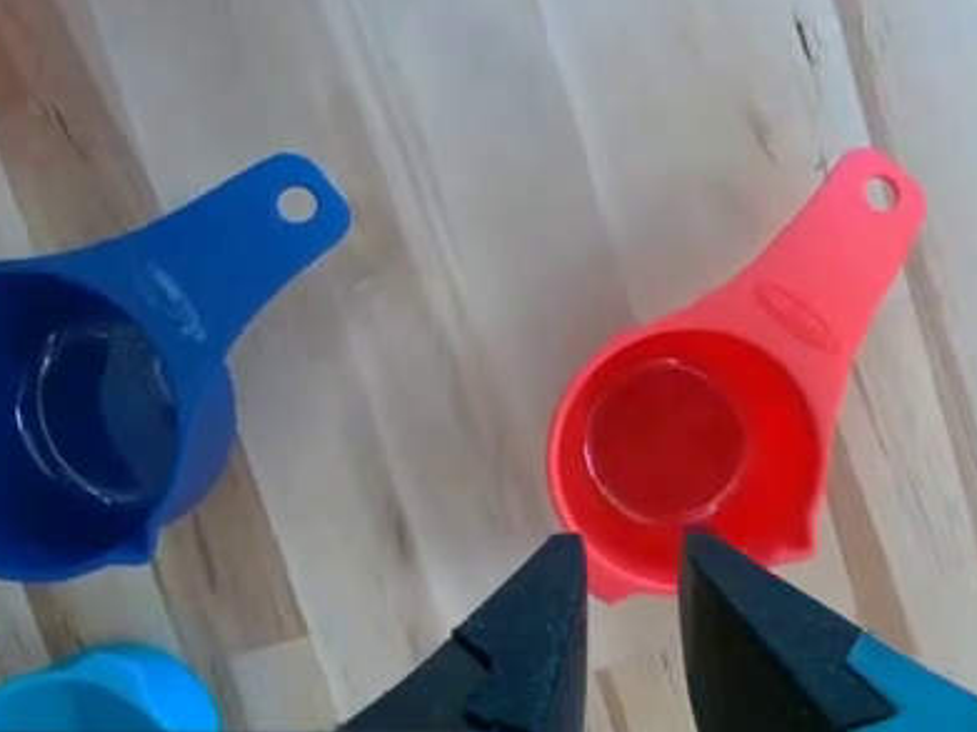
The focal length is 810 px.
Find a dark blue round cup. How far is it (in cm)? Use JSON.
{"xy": [51, 398], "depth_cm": 25.9}
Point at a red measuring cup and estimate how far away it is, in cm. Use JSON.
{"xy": [693, 423], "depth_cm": 26.3}
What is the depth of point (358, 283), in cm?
26.1
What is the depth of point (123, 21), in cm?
25.3
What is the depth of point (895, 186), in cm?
22.4
